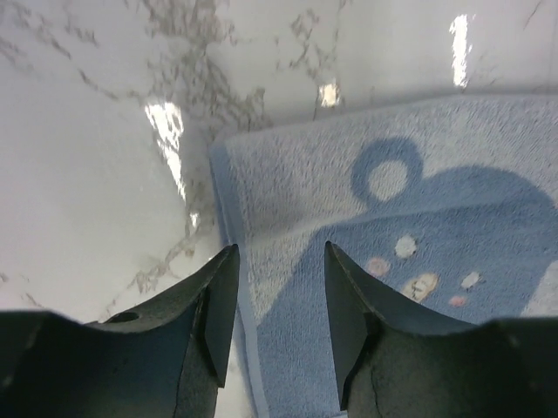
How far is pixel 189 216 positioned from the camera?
0.562 feet

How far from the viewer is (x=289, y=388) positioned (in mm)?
237

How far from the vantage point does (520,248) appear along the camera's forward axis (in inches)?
8.24

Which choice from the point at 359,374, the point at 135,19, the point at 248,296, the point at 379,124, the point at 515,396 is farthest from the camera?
the point at 248,296

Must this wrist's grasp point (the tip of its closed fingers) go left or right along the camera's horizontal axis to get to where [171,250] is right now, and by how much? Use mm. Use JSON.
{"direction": "left", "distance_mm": 57}

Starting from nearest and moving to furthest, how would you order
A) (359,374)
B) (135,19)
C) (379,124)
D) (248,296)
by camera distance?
(359,374)
(135,19)
(379,124)
(248,296)

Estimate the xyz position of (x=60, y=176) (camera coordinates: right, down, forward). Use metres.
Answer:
(-0.101, -0.015, 0.153)

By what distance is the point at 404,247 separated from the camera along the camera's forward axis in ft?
0.626

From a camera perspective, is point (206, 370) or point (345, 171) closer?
point (206, 370)

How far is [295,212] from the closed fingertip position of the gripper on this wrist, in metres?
0.030

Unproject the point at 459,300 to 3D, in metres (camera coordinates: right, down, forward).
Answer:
(0.116, 0.059, 0.224)

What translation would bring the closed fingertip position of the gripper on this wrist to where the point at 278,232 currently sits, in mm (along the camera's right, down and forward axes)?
(-1, -7, 27)

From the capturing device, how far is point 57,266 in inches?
6.73

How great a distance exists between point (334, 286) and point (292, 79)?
0.093 metres

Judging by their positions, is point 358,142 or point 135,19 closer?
point 135,19

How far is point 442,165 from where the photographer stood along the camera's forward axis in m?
0.172

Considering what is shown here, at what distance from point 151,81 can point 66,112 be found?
0.125ft

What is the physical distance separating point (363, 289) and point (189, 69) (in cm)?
11.4

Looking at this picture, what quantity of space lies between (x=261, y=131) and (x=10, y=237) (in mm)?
130

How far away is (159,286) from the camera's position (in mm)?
186

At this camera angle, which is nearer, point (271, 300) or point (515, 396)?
point (515, 396)

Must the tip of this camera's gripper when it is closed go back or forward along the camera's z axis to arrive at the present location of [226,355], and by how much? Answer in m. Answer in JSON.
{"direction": "back", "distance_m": 0.034}

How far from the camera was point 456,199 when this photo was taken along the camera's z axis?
0.182 m

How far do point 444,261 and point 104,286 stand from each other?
7.60 inches

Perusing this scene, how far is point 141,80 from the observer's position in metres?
0.142

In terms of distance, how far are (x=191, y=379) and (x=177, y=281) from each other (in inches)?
4.71

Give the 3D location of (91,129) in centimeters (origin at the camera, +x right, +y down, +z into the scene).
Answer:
(-8.3, -3.5, 14.7)
